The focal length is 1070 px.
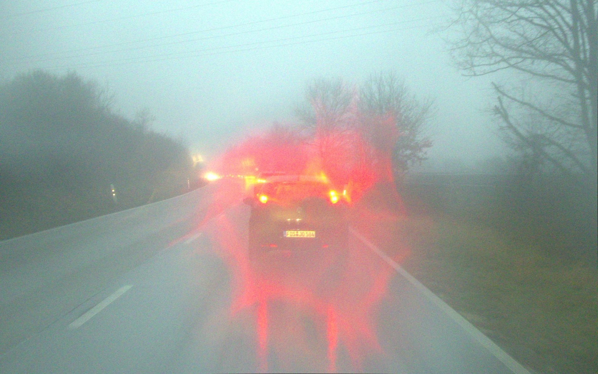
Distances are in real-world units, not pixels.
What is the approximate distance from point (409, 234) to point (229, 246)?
9.61 meters

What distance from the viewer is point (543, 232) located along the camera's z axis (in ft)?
90.7

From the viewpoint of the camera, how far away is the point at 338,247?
16685 mm

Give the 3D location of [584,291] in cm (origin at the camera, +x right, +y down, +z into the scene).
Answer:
(434, 162, 1611)

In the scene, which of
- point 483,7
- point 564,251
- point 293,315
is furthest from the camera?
point 483,7

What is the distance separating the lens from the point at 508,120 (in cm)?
3531

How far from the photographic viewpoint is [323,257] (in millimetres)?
16612

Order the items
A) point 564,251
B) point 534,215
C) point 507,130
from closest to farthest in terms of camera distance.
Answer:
point 564,251 → point 534,215 → point 507,130

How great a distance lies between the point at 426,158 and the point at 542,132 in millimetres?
36123

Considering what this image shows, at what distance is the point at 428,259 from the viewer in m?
18.3

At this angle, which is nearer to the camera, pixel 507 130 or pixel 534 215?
pixel 534 215

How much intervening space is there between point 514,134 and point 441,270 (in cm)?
1878

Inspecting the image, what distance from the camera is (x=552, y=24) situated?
3456cm

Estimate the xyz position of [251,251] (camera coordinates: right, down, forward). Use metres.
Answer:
(-0.71, 1.05, 16.54)

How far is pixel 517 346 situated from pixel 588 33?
86.0ft

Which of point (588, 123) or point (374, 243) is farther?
point (588, 123)

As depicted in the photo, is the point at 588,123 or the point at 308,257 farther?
the point at 588,123

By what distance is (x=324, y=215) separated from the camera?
655 inches

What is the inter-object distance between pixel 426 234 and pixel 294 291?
353 inches

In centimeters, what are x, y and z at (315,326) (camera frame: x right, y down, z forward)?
(28, 220, 1652)

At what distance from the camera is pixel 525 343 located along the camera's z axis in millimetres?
9823

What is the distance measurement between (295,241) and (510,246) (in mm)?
9127

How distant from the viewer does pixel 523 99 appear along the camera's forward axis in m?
36.0
